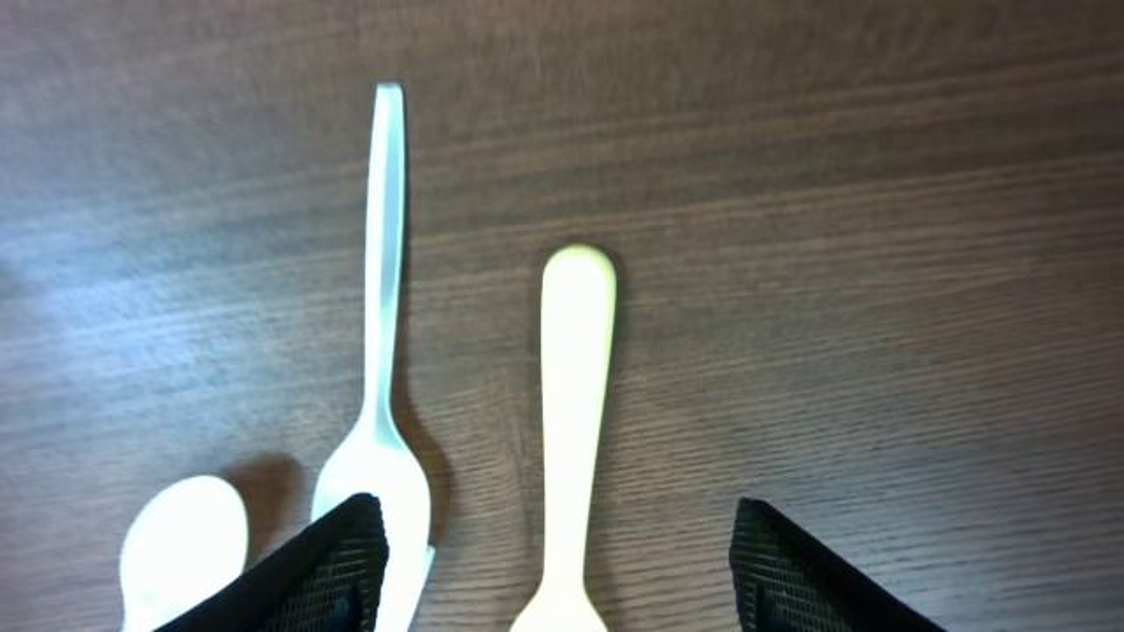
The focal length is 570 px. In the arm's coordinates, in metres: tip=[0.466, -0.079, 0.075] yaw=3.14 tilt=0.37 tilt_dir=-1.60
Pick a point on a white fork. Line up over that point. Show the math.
White fork: pixel (373, 466)
Spot straight below the gripper: (555, 407)
Error right in the picture ~ -0.059 m
Error up in the picture ~ -0.020 m
Picture right, in the arm's axes = (cos(yaw), sin(yaw)) = (cos(3.14), sin(3.14)) = (-1.000, 0.002)
Picture up, in the arm's axes = (-sin(yaw), cos(yaw)) = (-0.002, -1.000)
Move = error right * picture right + error up * picture up = -0.059 * (-1.000, 0.002) + (-0.020) * (-0.002, -1.000) = (0.059, 0.020) m
Target = tip + move = (0.466, -0.079) + (0.059, 0.020) = (0.525, -0.059) m
Distance to move = sqrt(0.059**2 + 0.020**2) = 0.062 m
Lined up already (within 0.02 m)? 0.062 >= 0.02, so no
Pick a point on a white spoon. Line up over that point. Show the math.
White spoon: pixel (580, 280)
Spot straight below the gripper: (555, 407)
Error right in the picture ~ 0.008 m
Error up in the picture ~ 0.041 m
Picture right, in the arm's axes = (cos(yaw), sin(yaw)) = (cos(3.14), sin(3.14)) = (-1.000, 0.002)
Picture up, in the arm's axes = (-sin(yaw), cos(yaw)) = (-0.002, -1.000)
Move = error right * picture right + error up * picture up = 0.008 * (-1.000, 0.002) + 0.041 * (-0.002, -1.000) = (-0.008, -0.041) m
Target = tip + move = (0.466, -0.079) + (-0.008, -0.041) = (0.458, -0.120) m
Distance to move = sqrt((-0.008)**2 + (-0.041)**2) = 0.042 m
Lined up already (within 0.02 m)? 0.042 >= 0.02, so no
